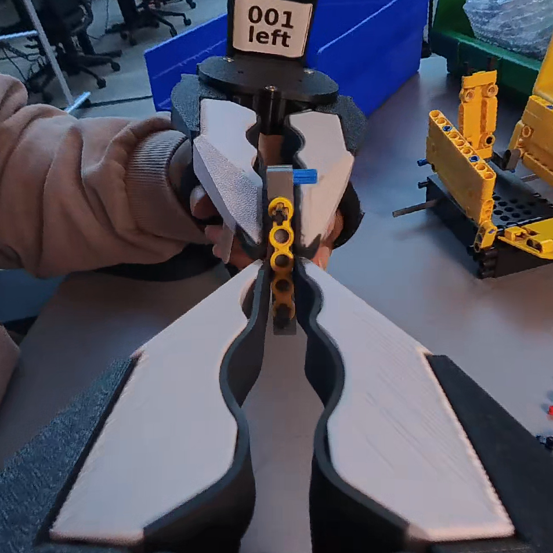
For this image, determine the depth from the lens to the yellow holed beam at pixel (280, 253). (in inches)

5.7 inches

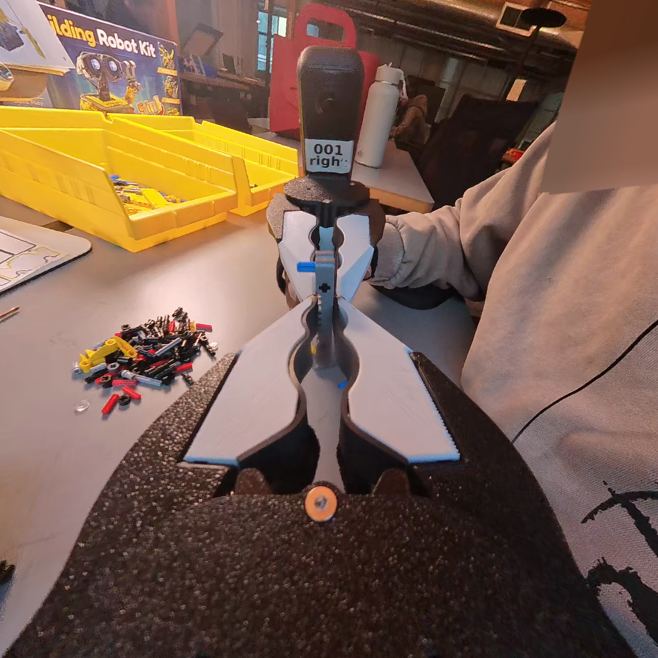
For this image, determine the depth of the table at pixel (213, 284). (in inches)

13.8 inches

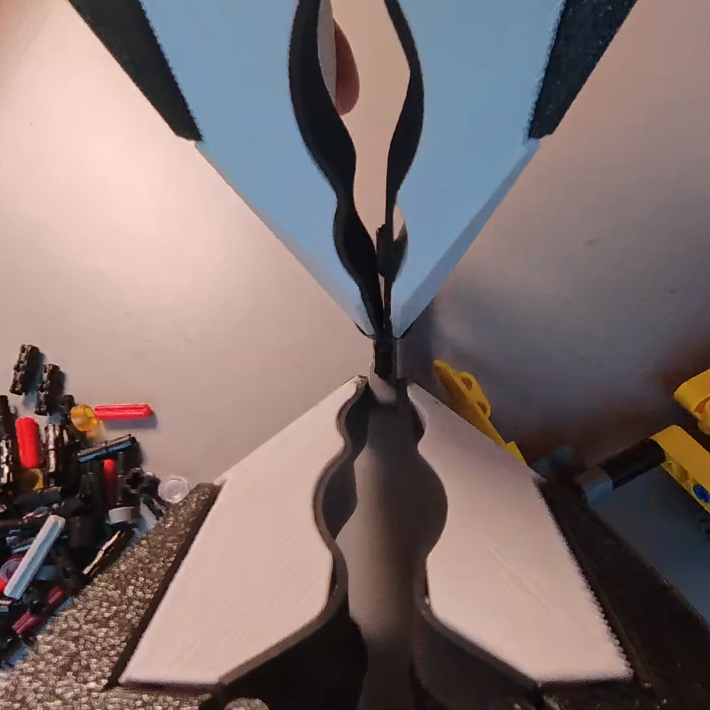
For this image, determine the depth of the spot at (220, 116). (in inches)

3.7 inches

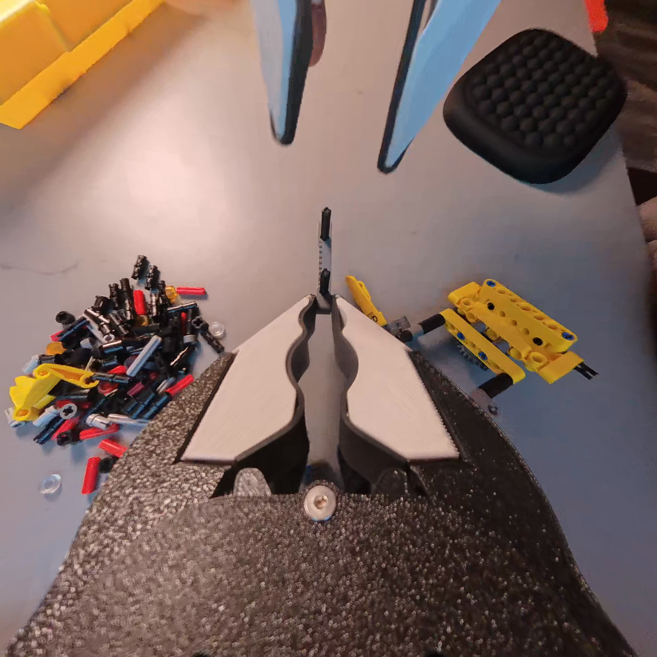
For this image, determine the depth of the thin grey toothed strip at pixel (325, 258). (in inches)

5.7 inches

